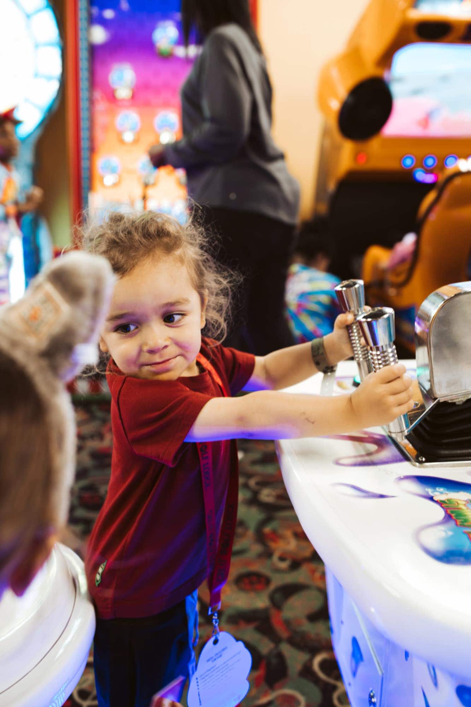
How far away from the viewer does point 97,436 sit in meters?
1.95

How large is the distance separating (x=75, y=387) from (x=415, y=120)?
5.55ft

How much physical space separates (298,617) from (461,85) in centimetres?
201

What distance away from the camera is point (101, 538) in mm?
623

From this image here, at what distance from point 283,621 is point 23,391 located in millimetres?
999

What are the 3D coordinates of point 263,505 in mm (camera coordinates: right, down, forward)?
(73, 404, 1516)

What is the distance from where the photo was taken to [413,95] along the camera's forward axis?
2.17 meters

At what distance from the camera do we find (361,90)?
2023 millimetres

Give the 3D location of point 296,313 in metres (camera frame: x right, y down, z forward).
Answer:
(0.24, -0.15, 2.20)

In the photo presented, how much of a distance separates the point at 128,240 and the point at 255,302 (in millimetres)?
896

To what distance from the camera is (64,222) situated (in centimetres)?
270

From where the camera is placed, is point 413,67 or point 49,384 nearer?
point 49,384

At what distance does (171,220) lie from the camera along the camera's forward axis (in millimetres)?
633

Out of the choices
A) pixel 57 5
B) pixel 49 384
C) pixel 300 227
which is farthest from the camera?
pixel 300 227

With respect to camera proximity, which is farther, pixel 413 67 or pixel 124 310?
pixel 413 67

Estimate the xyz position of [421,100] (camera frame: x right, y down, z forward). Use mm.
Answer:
(711, -968, 2178)

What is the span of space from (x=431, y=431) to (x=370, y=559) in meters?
0.21

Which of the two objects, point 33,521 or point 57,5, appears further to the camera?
point 57,5

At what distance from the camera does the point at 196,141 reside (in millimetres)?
1324

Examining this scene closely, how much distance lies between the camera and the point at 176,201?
2670 millimetres

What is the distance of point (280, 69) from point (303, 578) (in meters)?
2.52

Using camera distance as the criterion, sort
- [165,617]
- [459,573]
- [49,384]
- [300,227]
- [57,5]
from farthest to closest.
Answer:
[300,227] > [57,5] > [165,617] > [459,573] > [49,384]

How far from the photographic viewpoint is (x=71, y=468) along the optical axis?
271mm
